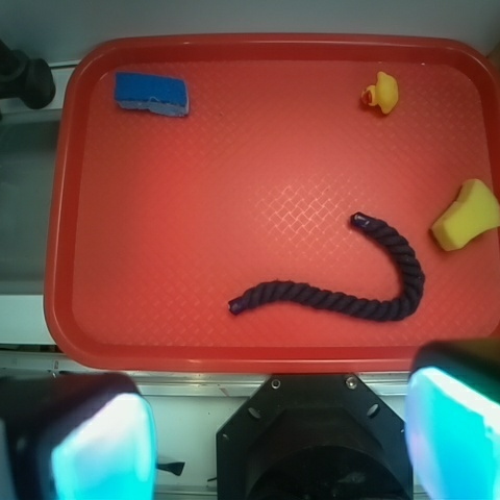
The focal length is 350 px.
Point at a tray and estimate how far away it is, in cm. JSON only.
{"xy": [178, 213], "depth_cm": 30.2}
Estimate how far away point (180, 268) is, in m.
0.297
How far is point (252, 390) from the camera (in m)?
0.288
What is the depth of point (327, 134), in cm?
31.3
